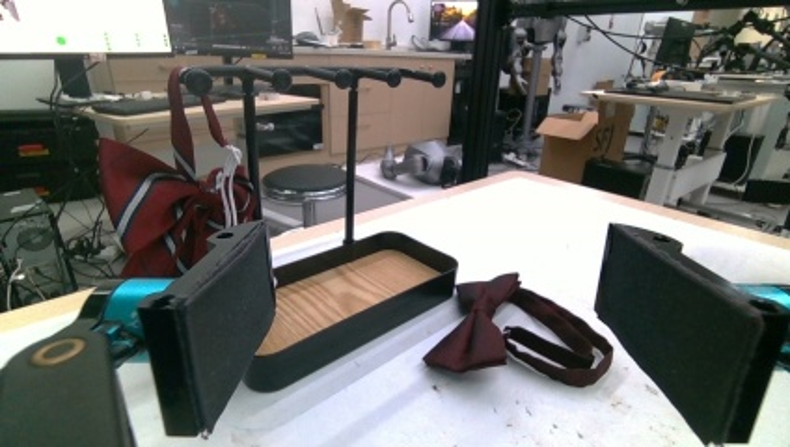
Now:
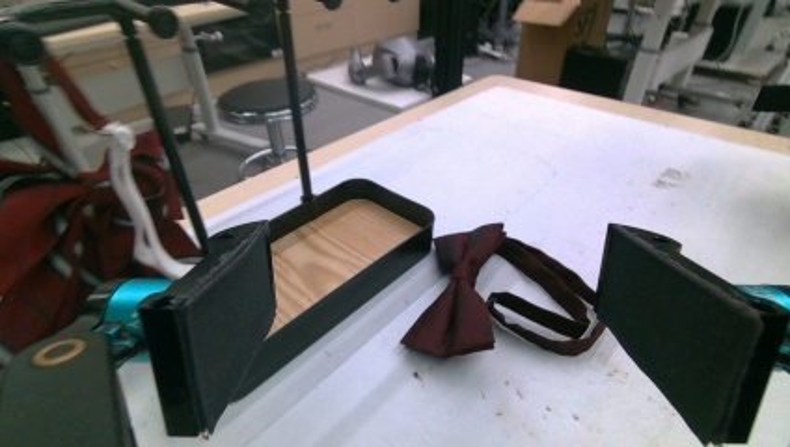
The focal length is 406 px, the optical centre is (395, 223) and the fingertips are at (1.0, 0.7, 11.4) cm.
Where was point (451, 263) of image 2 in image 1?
[471, 300]
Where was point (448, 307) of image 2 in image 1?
[466, 331]
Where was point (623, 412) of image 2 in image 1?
[625, 436]
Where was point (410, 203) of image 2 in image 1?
[437, 254]
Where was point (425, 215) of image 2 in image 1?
[449, 261]
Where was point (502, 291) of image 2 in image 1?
[515, 326]
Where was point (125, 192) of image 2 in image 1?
[227, 198]
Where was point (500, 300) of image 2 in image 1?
[513, 335]
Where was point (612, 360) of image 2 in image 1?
[616, 394]
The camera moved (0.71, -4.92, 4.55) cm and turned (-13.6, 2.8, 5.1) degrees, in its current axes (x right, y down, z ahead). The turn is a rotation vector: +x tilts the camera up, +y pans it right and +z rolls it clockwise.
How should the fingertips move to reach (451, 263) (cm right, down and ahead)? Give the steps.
In image 1: (471, 300)
Lens distortion: small
Without the rotation = (471, 300) rotated by (13.6, -2.8, -5.1) degrees = (452, 197)
Shift in y = 197 - 263 = -66 px
Pixels from centre = 197 - 223 = -26 px
Depth = (focal length * move down - pixels from centre * move ahead) / shift = (406 * (-4.92) - (-26) * 4.55) / (-66) = (-1997.52 - (-118.3)) / (-66) = -1879.22 / (-66) = 28.5 cm
Right of the camera = (x - centre x) * depth / focal length = (451 - 395) * 28.5 / 406 = 3.9 cm
Down from the camera = (y - centre y) * depth / focal length = (263 - 223) * 28.5 / 406 = 2.8 cm
From the fingertips = (right, down, depth) - fingertips = (3.9, 2.8, 28.5) - (1.0, 0.7, 11.4) = (2.9, 2.1, 17.1) cm
If I closed now, would that point be between the fingertips? no
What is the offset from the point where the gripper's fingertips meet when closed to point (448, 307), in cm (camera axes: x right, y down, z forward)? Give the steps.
In image 1: (466, 331)
Lens distortion: small
Without the rotation = (466, 331) rotated by (13.6, -2.8, -5.1) degrees = (448, 226)
Shift in y = 226 - 307 = -81 px
Pixels from centre = 226 - 223 = 3 px
Depth = (focal length * move down - pixels from centre * move ahead) / shift = (406 * (-4.92) - 3 * 4.55) / (-81) = (-1997.52 - 13.65) / (-81) = -2011.17 / (-81) = 24.8 cm
Right of the camera = (x - centre x) * depth / focal length = (448 - 395) * 24.8 / 406 = 3.2 cm
Down from the camera = (y - centre y) * depth / focal length = (307 - 223) * 24.8 / 406 = 5.1 cm
From the fingertips = (right, down, depth) - fingertips = (3.2, 5.1, 24.8) - (1.0, 0.7, 11.4) = (2.2, 4.4, 13.4) cm
If I closed now, would that point be between the fingertips? no
